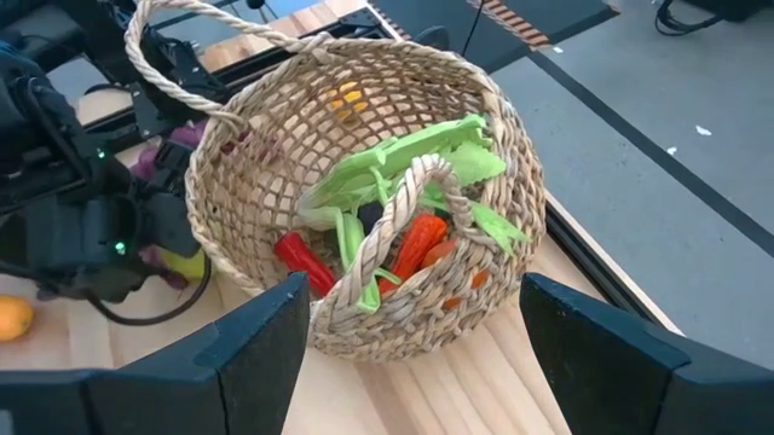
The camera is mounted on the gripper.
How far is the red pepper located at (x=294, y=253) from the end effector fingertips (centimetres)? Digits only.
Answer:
36.2
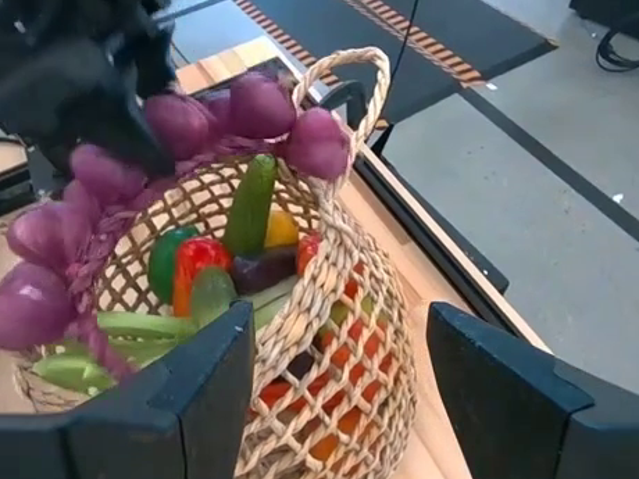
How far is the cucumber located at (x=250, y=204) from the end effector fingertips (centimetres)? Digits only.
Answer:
32.8
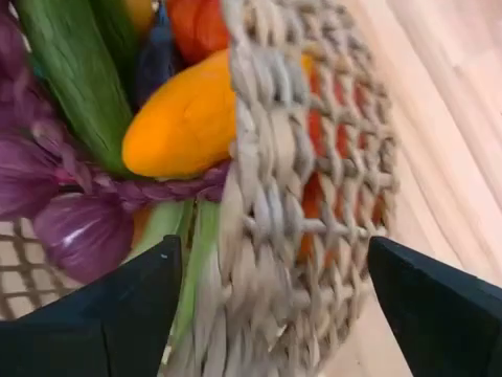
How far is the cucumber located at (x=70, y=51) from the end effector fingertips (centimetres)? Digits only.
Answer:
14.0
